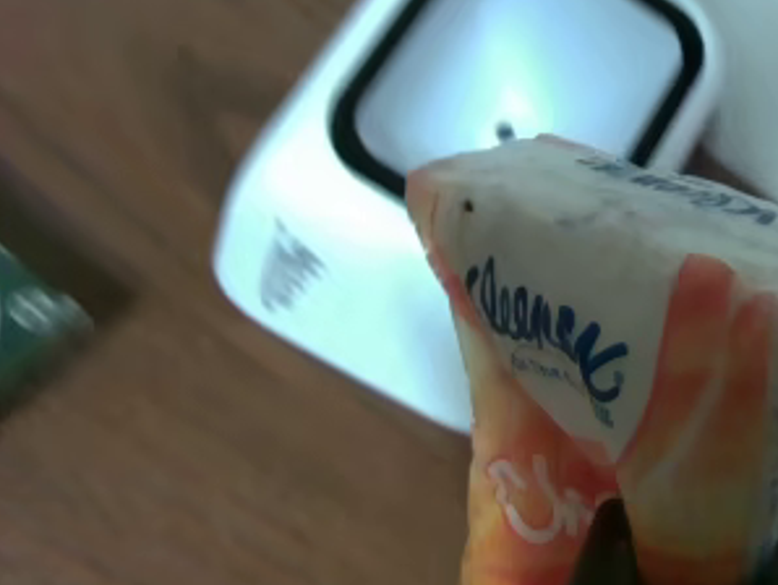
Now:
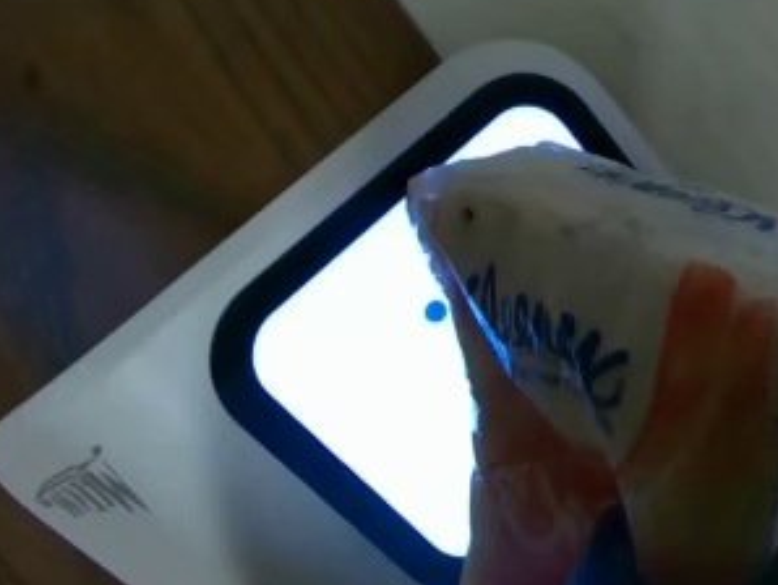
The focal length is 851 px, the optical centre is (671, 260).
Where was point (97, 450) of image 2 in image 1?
[278, 222]
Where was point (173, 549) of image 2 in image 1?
[353, 303]
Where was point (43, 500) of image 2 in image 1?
[266, 303]
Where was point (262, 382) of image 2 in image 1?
[374, 154]
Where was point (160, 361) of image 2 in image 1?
[298, 145]
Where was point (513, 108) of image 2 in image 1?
out of view
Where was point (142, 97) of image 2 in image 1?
[263, 56]
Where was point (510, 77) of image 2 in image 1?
out of view
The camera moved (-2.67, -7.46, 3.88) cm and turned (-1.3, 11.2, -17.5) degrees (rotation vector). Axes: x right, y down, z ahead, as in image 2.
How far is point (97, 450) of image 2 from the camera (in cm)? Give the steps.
In image 1: (278, 222)
Lens distortion: small
With the camera's turn undone = (278, 222) rotated by (1.3, -11.2, 17.5) degrees = (92, 39)
Parallax in y = 39 − 450 = -411 px
Pixels from centre = 39 − 260 = -221 px
Depth = (focal length × move down − pixels from centre × move ahead) ÷ parallax = (851 × (-7.46) − (-221) × 3.88) ÷ (-411) = (-6348.46 − (-857.48)) ÷ (-411) = -5490.98 ÷ (-411) = 13.4 cm
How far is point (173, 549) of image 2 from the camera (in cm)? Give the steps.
In image 1: (353, 303)
Lens distortion: small
With the camera's turn undone = (353, 303) rotated by (1.3, -11.2, 17.5) degrees = (153, 153)
Parallax in y = 153 − 549 = -396 px
Pixels from centre = 153 − 260 = -107 px
Depth = (focal length × move down − pixels from centre × move ahead) ÷ parallax = (851 × (-7.46) − (-107) × 3.88) ÷ (-396) = (-6348.46 − (-415.16)) ÷ (-396) = -5933.3 ÷ (-396) = 15.0 cm
